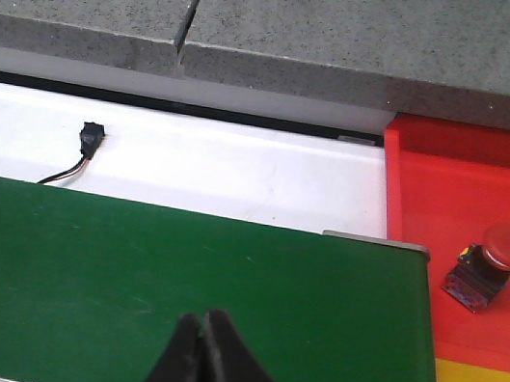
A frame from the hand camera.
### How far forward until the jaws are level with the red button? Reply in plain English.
22.6 cm ahead.

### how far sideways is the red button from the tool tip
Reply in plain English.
Best guess: 21.3 cm to the right.

